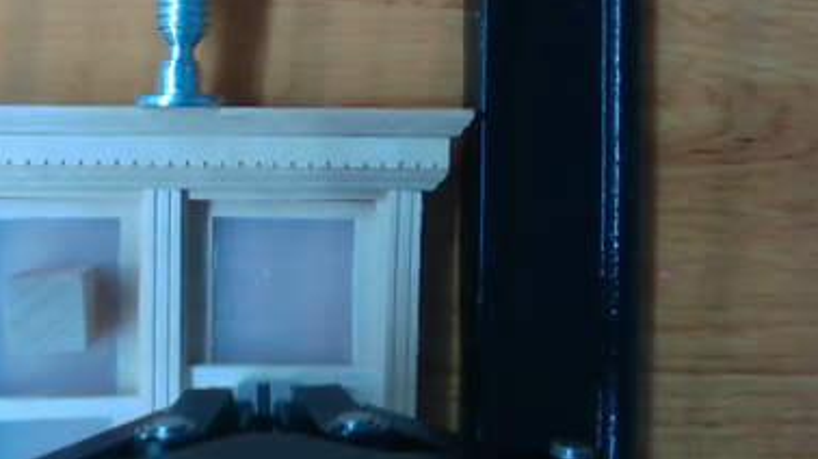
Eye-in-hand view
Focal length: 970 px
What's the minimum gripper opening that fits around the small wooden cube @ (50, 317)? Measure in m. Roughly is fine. Around 0.02 meters.
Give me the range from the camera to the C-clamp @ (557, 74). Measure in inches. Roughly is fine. Around 10 inches.
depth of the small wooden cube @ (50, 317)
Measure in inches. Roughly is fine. Around 10 inches.
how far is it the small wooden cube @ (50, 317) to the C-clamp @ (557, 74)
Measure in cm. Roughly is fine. Around 15 centimeters.
